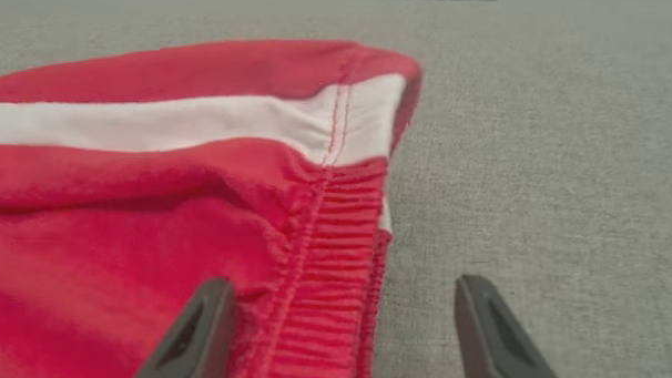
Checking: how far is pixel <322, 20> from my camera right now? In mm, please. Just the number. 279
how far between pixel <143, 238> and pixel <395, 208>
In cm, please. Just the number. 7.4
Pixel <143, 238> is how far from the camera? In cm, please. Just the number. 13.1
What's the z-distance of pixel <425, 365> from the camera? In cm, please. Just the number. 13.0
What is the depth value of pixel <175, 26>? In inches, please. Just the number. 11.0
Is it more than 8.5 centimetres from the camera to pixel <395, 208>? yes
